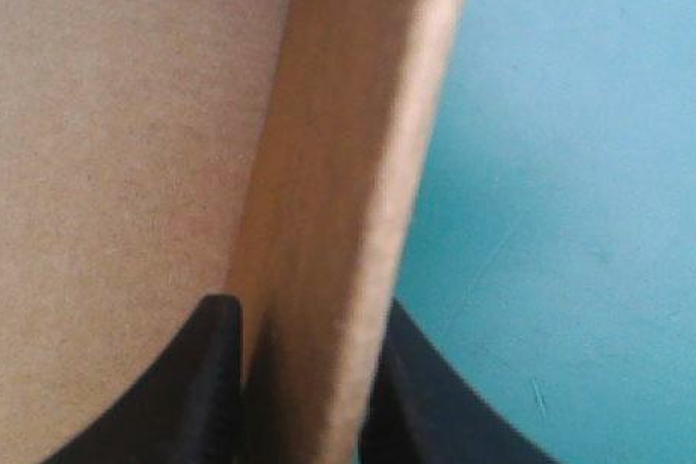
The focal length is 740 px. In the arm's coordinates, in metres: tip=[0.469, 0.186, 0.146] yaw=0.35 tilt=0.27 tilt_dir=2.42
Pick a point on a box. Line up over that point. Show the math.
Box: at (127, 71)
Spot straight below the gripper: (299, 350)
Error right in the picture ≈ -0.045 m
Error up in the picture ≈ 0.044 m
Picture right, in the arm's axes = (cos(yaw), sin(yaw)) = (cos(0.35), sin(0.35)) = (0.939, 0.343)
Picture up, in the arm's axes = (-sin(yaw), cos(yaw)) = (-0.343, 0.939)
Move = error right * picture right + error up * picture up = -0.045 * (0.939, 0.343) + 0.044 * (-0.343, 0.939) = (-0.057, 0.026) m
Goal = tip + move = (0.469, 0.186) + (-0.057, 0.026) = (0.412, 0.212) m
Distance to move = sqrt((-0.057)^2 + 0.026^2) = 0.063 m
Lined up before the move (within 0.02 m)? 0.063 >= 0.02, so no
